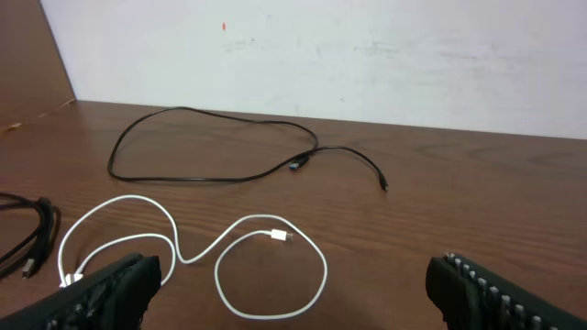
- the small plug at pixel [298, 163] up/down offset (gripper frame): 12 centimeters down
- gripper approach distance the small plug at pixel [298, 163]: 34 centimeters
